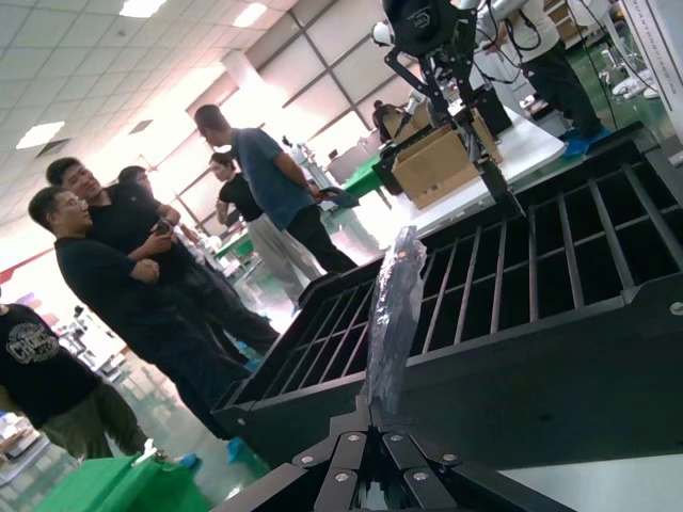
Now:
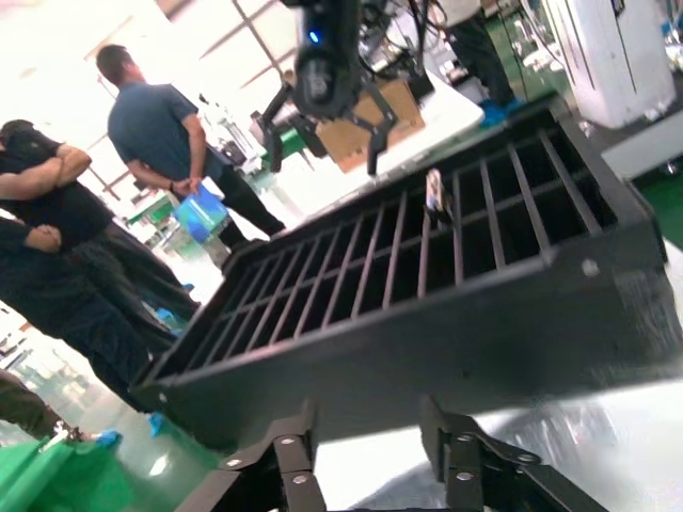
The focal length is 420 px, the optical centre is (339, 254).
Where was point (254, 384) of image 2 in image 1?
[326, 414]
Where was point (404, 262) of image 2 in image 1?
[477, 299]
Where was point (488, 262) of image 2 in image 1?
[565, 303]
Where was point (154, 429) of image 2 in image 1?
[231, 456]
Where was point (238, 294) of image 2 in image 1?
[314, 326]
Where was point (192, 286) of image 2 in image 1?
[269, 318]
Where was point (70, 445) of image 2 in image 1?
[158, 462]
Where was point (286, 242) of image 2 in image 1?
[361, 277]
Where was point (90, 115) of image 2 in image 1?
[187, 160]
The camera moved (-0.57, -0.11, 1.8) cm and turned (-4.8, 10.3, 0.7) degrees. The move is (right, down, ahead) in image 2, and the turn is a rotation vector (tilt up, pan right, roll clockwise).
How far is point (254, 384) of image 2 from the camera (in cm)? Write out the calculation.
Same point in image 1: (326, 414)
Lens distortion: small
With the camera's turn undone = (326, 414) rotated by (4.8, -10.3, -0.7) degrees = (252, 378)
Parallax in y = 378 - 384 = -6 px, too small to triangulate
Estimated depth: about 45.8 cm
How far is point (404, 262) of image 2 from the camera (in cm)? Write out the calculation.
Same point in image 1: (477, 299)
Lens distortion: small
With the camera's turn undone = (477, 299) rotated by (4.8, -10.3, -0.7) degrees = (397, 261)
Parallax in x = 397 - 404 = -7 px, too small to triangulate
Estimated depth: about 49.6 cm
